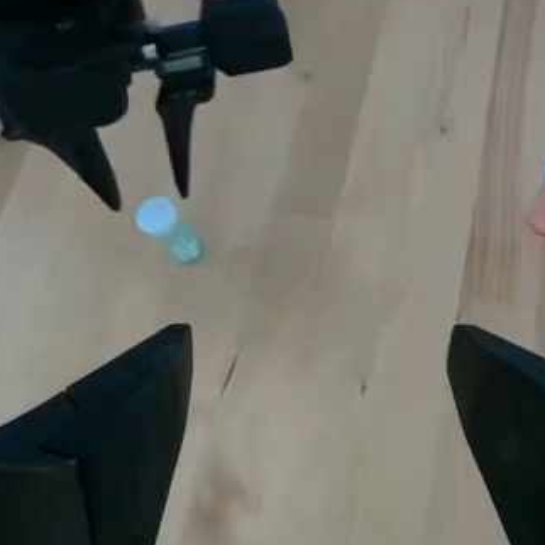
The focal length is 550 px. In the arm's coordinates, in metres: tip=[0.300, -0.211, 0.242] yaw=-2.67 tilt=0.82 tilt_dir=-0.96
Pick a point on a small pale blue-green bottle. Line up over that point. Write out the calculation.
Small pale blue-green bottle: at (159, 222)
Going straight down, the gripper lands at: (349, 476)
Offset right in the picture ≈ -0.110 m
Offset up in the picture ≈ 0.150 m
Picture right, in the arm's axes = (cos(yaw), sin(yaw)) = (cos(-2.67), sin(-2.67)) = (-0.891, -0.454)
Picture up, in the arm's axes = (-sin(yaw), cos(yaw)) = (0.454, -0.891)
Move = offset right × picture right + offset up × picture up = -0.110 × (-0.891, -0.454) + 0.150 × (0.454, -0.891) = (0.166, -0.084) m
New position = tip + move = (0.300, -0.211) + (0.166, -0.084) = (0.466, -0.295) m
Distance to move = √(0.166² + (-0.084)²) = 0.186 m
Lined up to begin with (within 0.02 m)? 0.186 ≥ 0.02, so no
